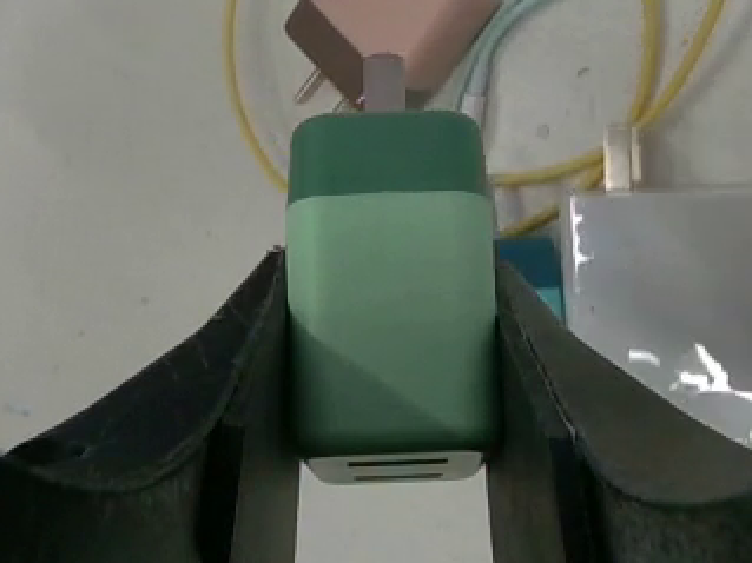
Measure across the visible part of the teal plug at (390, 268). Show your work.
True size ~ 2.7 cm
Opposite edges: (288, 271), (493, 266)
Apparent size = sqrt((493 - 288)**2 + (271 - 266)**2) = 205 px
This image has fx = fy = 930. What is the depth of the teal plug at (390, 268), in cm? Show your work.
Distance = focal length * true size / apparent size = 930 * 2.7 / 205 = 12.2 cm
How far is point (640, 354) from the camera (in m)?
0.21
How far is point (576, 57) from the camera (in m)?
0.24
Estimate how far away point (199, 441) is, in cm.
7.6
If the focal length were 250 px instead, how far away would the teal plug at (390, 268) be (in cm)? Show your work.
Distance = focal length * true size / apparent size = 250 * 2.7 / 205 = 3.3 cm
